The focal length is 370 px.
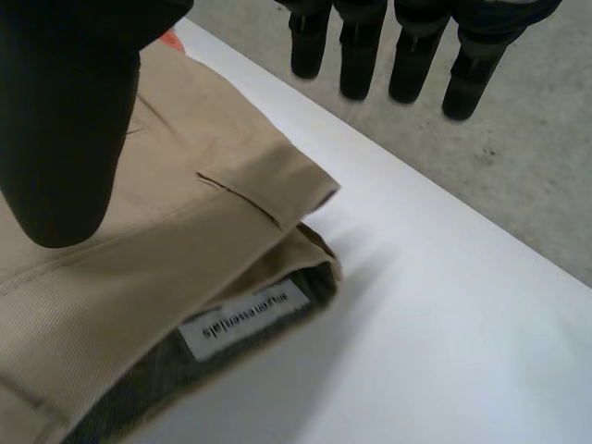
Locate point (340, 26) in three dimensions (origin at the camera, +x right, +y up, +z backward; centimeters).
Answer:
(7.6, 30.4, -57.1)

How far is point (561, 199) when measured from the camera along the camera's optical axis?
0.469 m

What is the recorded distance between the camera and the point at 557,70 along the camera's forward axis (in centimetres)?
44.2

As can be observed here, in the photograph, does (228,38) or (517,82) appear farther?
(228,38)

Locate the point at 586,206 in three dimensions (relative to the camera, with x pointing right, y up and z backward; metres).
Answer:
(0.372, 0.016, -0.456)

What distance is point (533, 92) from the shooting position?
1.505ft

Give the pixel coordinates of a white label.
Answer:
(245, 319)

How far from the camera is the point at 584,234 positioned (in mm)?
464

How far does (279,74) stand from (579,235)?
0.515 metres

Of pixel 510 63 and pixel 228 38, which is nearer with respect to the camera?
pixel 510 63

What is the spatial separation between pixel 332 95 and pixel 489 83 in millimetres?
233

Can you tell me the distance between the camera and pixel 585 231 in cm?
46.3

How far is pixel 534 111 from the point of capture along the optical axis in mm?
463

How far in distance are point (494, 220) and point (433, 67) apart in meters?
0.234

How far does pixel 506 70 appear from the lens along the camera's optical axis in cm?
46.8

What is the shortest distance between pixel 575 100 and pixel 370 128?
263 mm

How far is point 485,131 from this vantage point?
498 mm

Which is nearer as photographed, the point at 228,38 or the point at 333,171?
the point at 333,171
